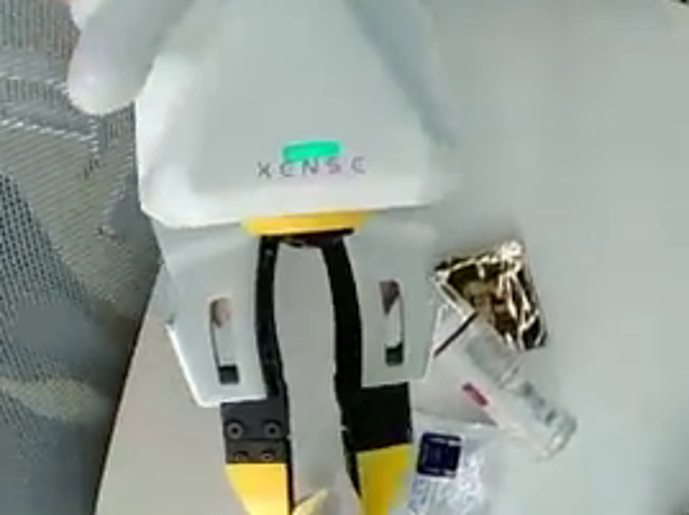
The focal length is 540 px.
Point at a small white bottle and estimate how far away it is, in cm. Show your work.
Pixel: (485, 362)
Endpoints: (473, 401), (518, 356)
Span in the image = √((518 − 473)² + (401 − 356)²) = 64 px
True span ≈ 3.2 cm
Distance from the camera = focal length × true span ÷ span in the image = 540 × 3.2 ÷ 64 = 27.0 cm
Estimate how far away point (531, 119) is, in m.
0.331
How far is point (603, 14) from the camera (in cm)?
36.6
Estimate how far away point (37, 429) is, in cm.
29.8
